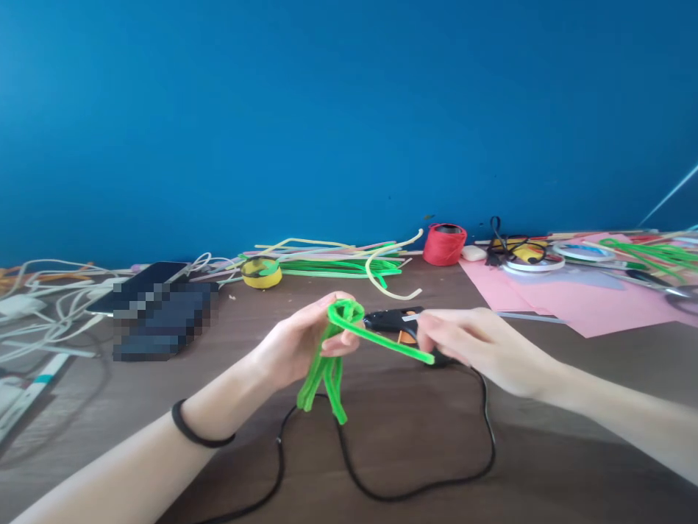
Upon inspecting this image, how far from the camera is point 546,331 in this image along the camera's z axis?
0.996 ft

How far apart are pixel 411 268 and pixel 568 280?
10.07 inches

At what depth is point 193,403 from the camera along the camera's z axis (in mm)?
178

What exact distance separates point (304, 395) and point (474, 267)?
388 mm

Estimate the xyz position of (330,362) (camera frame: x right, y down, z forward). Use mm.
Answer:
(-16, 119, 207)

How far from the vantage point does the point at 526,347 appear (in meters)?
0.155

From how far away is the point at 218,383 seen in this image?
0.186 m

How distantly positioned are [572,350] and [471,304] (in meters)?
0.127

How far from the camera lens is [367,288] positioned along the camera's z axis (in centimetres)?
40.1

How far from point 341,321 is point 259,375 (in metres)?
0.091

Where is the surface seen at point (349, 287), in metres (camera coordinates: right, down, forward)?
(0.000, 0.059, 0.408)

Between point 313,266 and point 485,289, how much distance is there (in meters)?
0.306

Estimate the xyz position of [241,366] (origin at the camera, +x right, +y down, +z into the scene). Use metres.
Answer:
(-0.089, 0.114, 0.193)

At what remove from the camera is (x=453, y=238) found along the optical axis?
407mm

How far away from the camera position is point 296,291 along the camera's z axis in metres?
0.408

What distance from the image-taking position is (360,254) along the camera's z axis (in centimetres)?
45.6

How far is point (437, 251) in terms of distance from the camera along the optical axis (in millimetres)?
428
